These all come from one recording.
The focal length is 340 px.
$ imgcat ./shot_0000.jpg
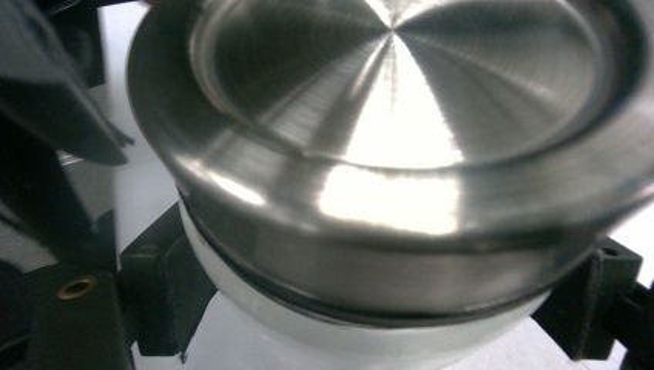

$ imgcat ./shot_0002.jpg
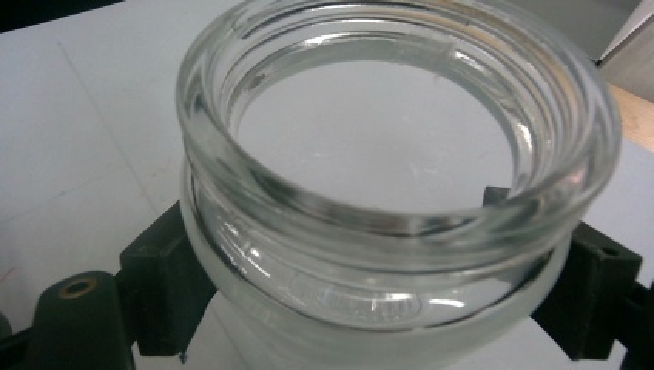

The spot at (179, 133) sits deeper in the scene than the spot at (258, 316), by 7.0 inches.
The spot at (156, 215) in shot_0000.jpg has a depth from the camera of 8.3 inches.
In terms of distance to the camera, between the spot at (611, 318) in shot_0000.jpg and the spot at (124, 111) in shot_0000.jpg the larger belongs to the spot at (124, 111) in shot_0000.jpg.
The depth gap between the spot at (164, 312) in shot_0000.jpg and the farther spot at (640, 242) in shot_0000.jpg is 5.1 inches.
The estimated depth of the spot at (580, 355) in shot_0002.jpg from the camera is 2.8 inches.
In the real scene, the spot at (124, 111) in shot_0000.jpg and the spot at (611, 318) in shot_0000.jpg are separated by 12.2 inches, point to point.
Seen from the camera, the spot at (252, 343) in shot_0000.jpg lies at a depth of 6.6 inches.
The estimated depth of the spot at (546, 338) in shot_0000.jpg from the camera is 6.5 inches.
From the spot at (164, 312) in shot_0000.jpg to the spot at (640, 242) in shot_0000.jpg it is 10.1 inches.
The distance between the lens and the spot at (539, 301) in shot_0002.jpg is 2.9 inches.
